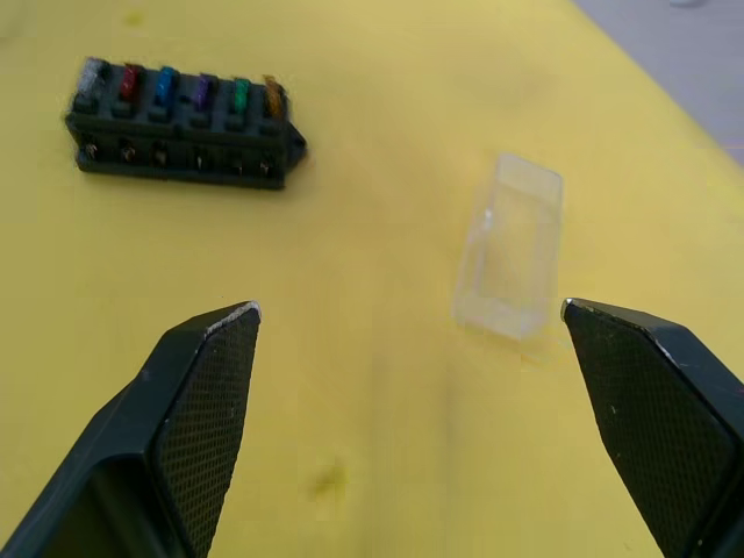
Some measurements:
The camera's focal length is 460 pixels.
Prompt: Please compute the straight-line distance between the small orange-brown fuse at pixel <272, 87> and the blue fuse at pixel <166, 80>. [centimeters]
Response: 4.5

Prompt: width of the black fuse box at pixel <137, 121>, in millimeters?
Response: 46

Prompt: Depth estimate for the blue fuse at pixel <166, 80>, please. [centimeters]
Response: 19.6

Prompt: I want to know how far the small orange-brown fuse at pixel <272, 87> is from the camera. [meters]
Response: 0.203

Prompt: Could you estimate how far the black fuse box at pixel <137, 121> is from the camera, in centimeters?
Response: 19.0

